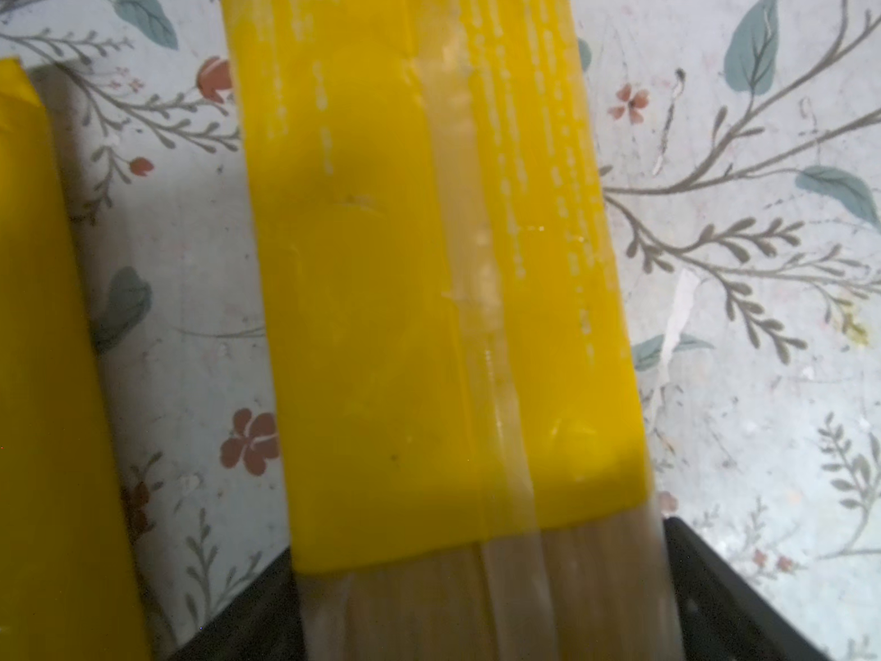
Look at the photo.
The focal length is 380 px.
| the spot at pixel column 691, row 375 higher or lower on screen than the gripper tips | higher |
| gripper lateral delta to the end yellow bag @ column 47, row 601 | left: 9.1 centimeters |
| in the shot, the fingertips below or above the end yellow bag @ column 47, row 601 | above |
